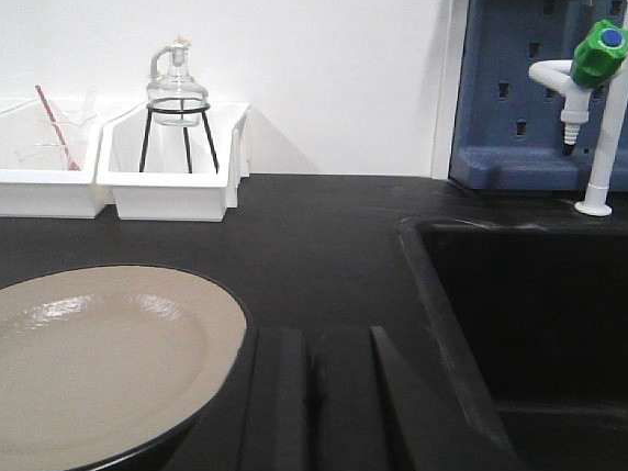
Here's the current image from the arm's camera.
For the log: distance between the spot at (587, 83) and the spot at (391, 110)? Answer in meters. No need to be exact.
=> 0.36m
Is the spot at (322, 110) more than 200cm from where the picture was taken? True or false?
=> False
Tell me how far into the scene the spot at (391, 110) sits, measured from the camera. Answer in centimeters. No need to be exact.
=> 83cm
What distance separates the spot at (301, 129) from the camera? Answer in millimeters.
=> 842mm
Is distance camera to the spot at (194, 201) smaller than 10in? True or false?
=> False
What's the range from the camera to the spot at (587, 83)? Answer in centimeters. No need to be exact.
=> 50cm
